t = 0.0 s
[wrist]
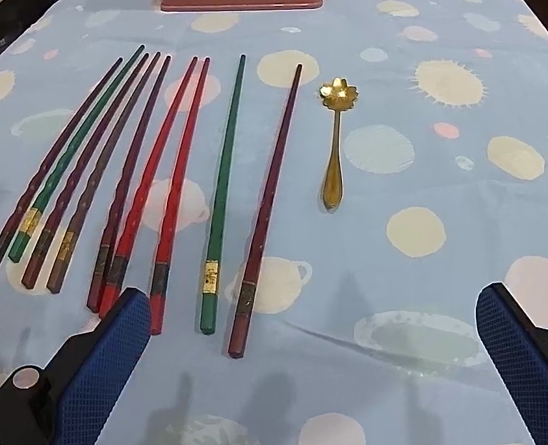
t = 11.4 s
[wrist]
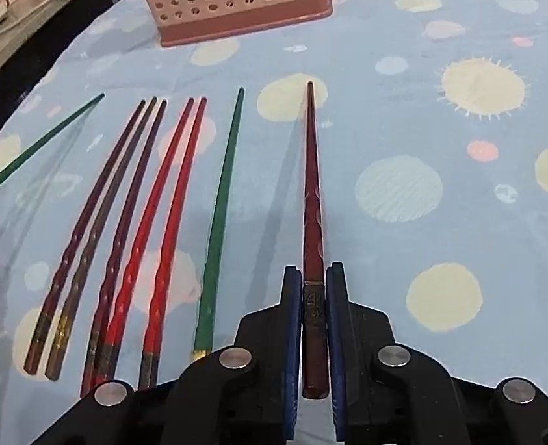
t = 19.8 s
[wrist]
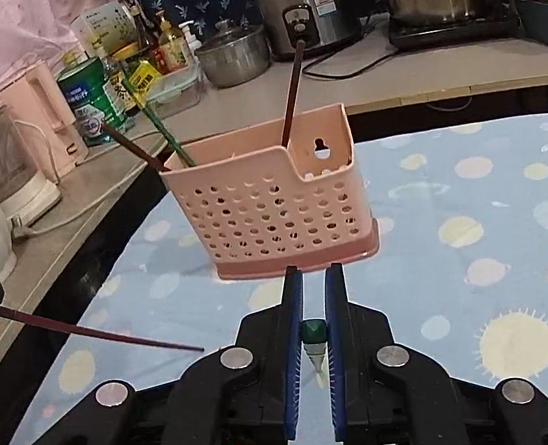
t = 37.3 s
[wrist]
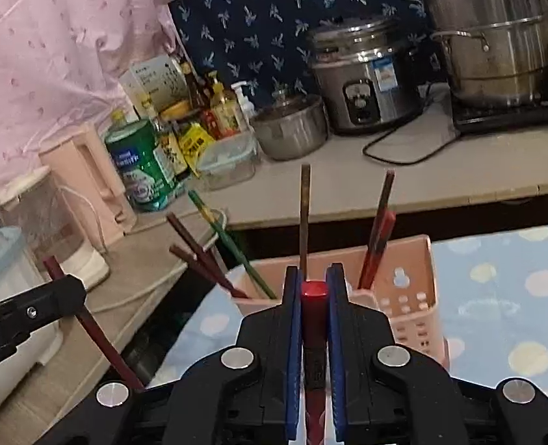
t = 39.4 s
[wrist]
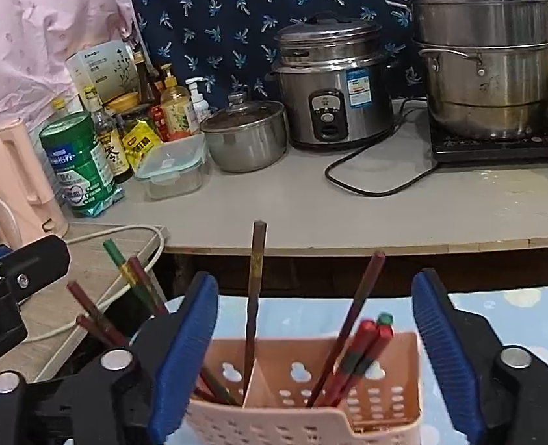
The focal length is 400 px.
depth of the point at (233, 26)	103 centimetres.
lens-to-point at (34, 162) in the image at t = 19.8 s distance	72 centimetres.
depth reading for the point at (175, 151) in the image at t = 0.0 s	27 centimetres.
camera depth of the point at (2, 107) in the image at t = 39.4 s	71 centimetres.
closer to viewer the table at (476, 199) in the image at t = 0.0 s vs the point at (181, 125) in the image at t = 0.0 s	The table at (476, 199) in the image at t = 0.0 s.
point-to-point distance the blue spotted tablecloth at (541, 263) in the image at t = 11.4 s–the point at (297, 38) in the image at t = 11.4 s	27 centimetres.
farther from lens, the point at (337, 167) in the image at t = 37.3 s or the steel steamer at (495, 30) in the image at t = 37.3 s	The point at (337, 167) in the image at t = 37.3 s.
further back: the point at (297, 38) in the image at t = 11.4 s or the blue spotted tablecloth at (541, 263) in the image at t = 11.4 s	The point at (297, 38) in the image at t = 11.4 s.
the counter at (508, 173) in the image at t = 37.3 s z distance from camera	57 centimetres.
